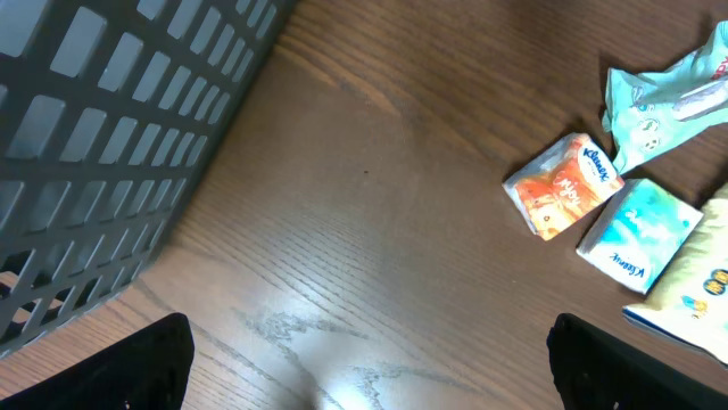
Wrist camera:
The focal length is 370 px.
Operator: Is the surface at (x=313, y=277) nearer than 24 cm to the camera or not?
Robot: Nope
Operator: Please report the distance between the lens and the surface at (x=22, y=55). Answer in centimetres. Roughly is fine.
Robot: Approximately 12 cm
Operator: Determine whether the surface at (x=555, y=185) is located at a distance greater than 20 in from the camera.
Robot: Nope
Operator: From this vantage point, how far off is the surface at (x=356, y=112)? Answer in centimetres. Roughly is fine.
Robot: Approximately 32 cm
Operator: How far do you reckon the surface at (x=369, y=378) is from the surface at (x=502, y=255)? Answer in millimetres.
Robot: Approximately 157 mm
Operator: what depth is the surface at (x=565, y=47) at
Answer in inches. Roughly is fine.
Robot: Approximately 12 in
